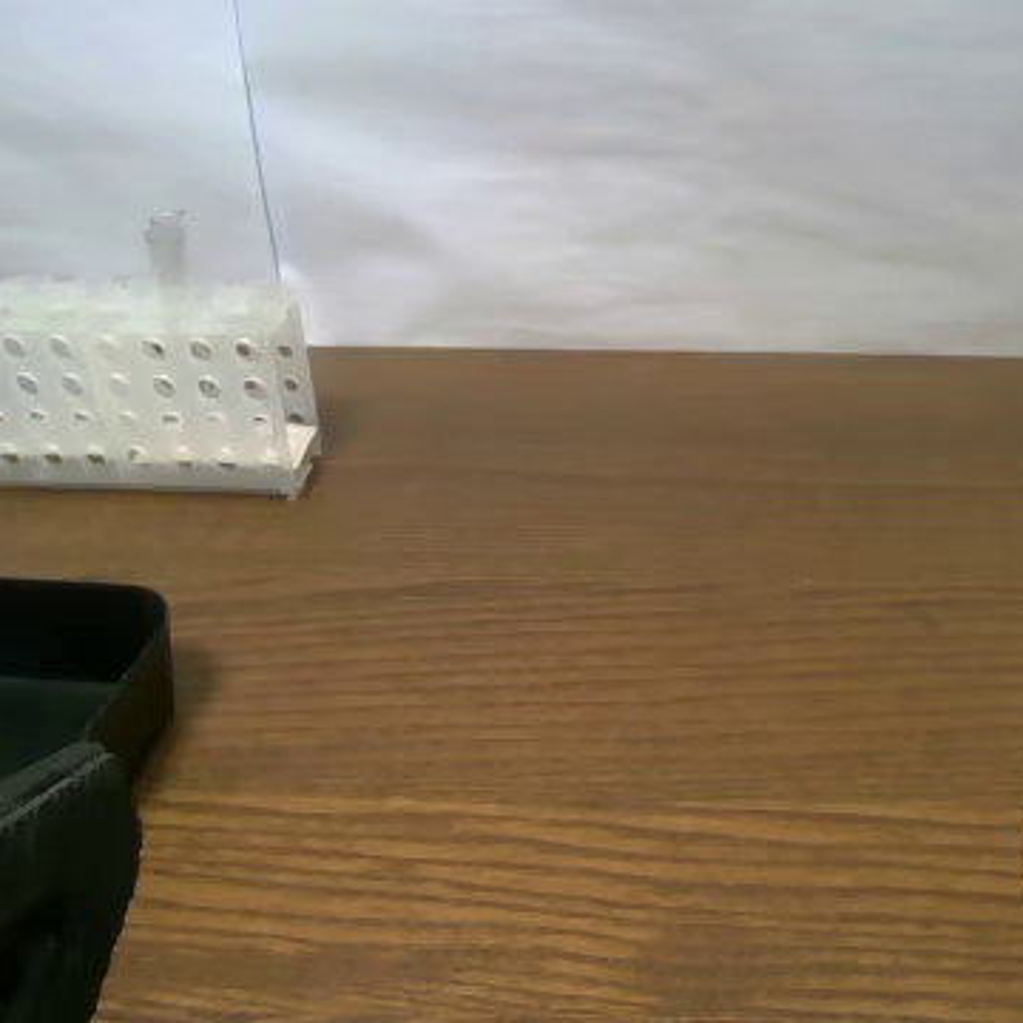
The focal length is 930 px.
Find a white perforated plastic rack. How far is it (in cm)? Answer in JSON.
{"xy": [95, 385], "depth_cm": 44.4}
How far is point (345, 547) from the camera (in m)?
0.428
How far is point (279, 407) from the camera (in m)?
0.446
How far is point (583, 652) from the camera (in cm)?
36.8
